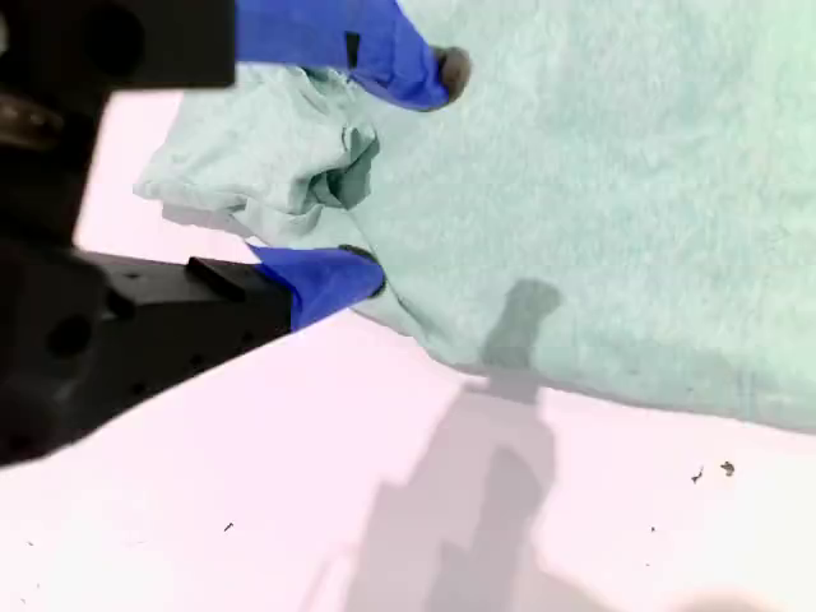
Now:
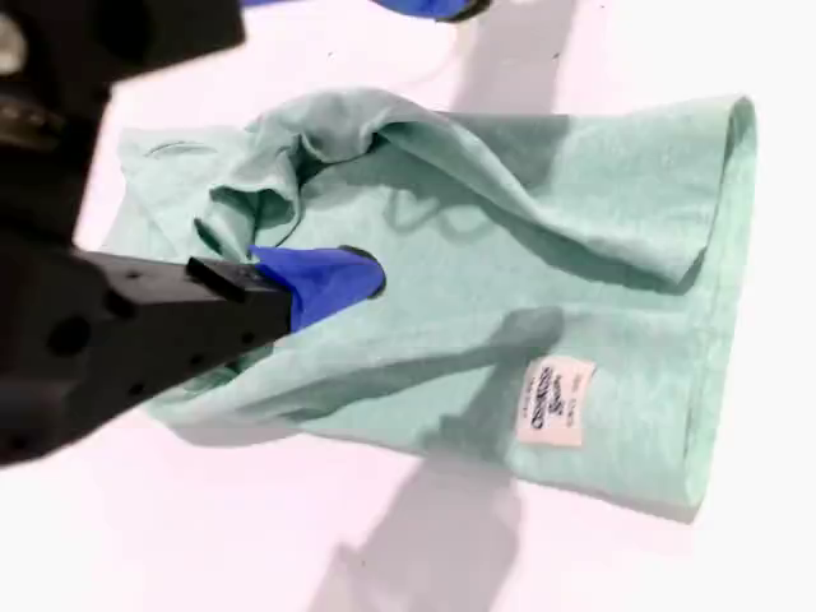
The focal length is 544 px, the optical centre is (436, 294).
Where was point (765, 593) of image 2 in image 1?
out of view
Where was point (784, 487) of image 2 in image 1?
out of view
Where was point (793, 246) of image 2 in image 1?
out of view
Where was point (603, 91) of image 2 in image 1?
out of view
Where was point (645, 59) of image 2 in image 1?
out of view
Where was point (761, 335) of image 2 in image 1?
out of view
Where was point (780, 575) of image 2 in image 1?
out of view
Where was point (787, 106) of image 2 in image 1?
out of view
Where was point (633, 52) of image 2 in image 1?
out of view
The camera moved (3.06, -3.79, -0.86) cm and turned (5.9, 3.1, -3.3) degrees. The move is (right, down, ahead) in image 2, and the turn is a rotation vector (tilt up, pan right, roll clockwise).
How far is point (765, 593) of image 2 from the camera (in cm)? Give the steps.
Match in image 1: out of view, so can't triangulate
Depth by eye ≈ 12.6 cm
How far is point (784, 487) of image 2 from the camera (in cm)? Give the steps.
Match in image 1: out of view, so can't triangulate
Depth by eye ≈ 13.1 cm
